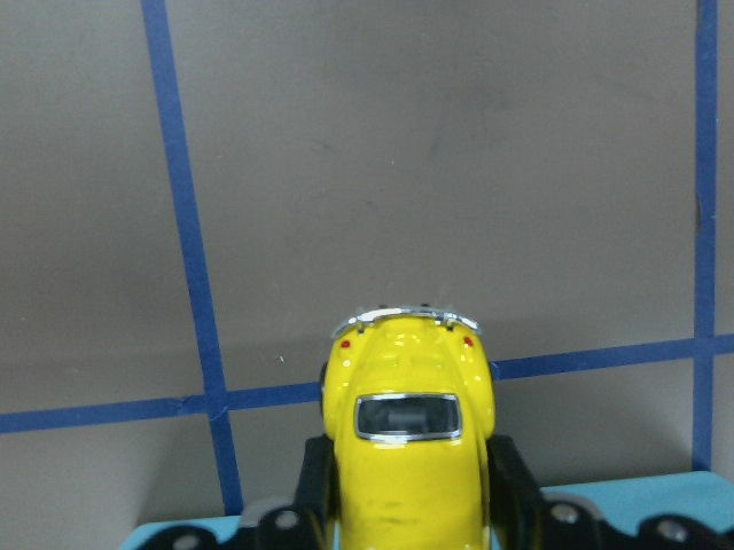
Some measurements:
the spot at (673,323) depth estimate (inches)	10.2
the spot at (57,403) distance to camera (inches)	10.1
the spot at (189,408) depth estimate (inches)	10.2
the spot at (28,295) depth (from camera) (inches)	9.7
range to the spot at (205,28) (inches)	9.0
measured depth of the spot at (157,496) (inches)	10.5
the spot at (362,203) depth (from camera) (inches)	9.6
